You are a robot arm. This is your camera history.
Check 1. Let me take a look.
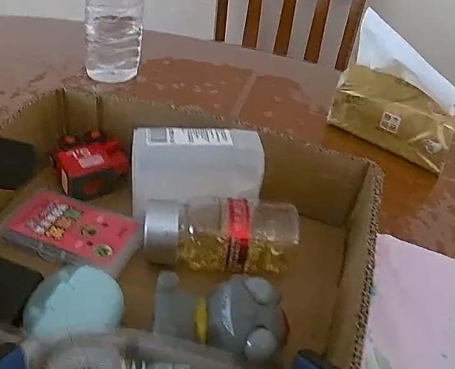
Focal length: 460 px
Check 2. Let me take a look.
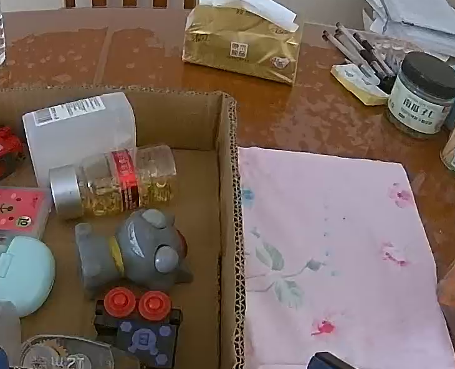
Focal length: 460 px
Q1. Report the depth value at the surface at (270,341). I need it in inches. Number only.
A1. 12.0

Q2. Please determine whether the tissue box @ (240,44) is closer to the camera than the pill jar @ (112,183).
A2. no

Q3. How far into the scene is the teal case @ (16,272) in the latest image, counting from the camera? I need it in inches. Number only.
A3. 10.6

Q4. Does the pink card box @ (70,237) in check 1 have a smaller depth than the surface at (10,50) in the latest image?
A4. yes

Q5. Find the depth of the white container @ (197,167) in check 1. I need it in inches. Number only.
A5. 11.3

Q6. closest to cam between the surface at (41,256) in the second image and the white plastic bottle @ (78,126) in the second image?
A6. surface at (41,256) in the second image

